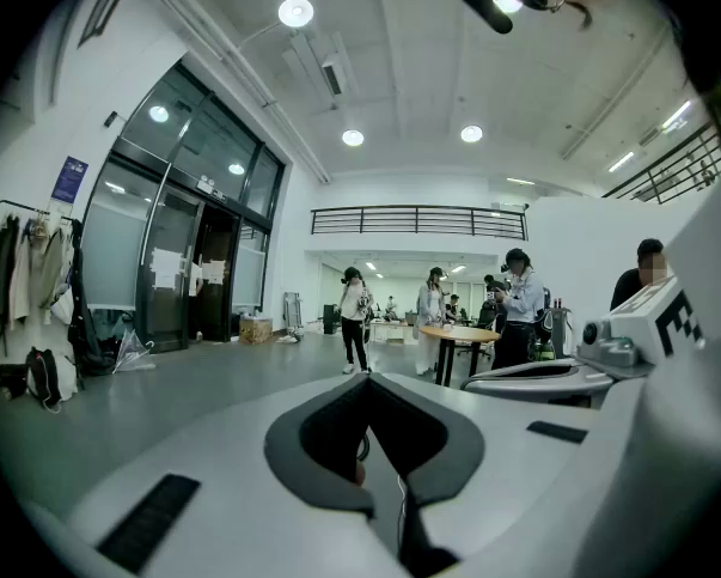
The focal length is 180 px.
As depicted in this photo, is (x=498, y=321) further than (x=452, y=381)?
Yes

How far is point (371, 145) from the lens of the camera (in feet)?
14.089

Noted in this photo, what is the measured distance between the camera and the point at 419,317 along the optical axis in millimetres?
2527

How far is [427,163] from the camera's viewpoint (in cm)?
446.8

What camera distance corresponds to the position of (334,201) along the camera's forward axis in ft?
17.077

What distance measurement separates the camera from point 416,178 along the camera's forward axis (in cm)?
464.3

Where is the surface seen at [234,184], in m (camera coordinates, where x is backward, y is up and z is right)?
(-3.005, 2.132, -2.607)

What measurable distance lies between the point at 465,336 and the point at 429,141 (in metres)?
5.079

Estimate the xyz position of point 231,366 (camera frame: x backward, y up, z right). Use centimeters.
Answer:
(-208.9, -106.9, -177.5)

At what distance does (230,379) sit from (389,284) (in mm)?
6182

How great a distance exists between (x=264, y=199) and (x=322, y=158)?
93.67 inches

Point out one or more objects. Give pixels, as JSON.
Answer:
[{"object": "round table", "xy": [460, 333]}]

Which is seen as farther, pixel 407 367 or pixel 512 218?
pixel 512 218

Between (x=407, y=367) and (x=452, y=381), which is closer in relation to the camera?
(x=452, y=381)

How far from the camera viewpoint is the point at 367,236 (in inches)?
185.76

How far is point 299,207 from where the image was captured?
15.376 ft

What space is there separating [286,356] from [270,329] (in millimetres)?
1082

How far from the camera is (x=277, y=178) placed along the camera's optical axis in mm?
4147
